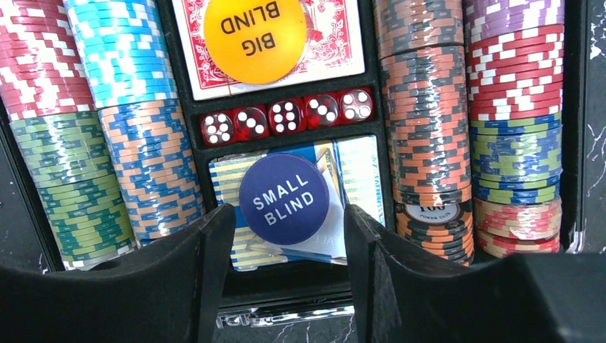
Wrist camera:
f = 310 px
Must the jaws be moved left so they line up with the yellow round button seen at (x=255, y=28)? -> yep
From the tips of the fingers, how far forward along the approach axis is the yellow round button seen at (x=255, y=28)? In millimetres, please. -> 63
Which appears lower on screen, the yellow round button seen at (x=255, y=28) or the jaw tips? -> the jaw tips
